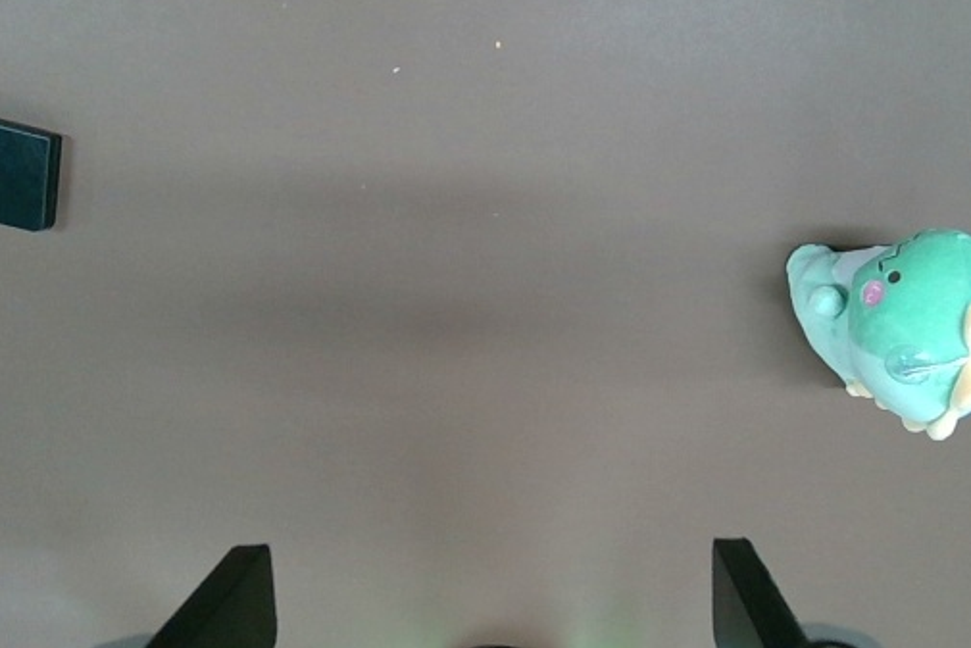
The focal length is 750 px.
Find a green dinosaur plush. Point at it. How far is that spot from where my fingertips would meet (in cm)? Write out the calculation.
Where the fingertips would meet: at (493, 554), depth ≈ 16.4 cm
Green dinosaur plush: at (914, 310), depth ≈ 44.7 cm
Ahead = object depth - fingertip depth = 44.7 - 16.4 = 28.3 cm
Right of the fingertips ≈ 23.5 cm
Down from the fingertips ≈ -4.4 cm
Distance = sqrt(ahead^2 + right^2 + down^2) = sqrt(28.3^2 + 23.5^2 + (-4.4)^2) = 37.0 cm
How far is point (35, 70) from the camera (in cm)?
59.5
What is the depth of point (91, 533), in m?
0.711
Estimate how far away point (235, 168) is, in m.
0.611
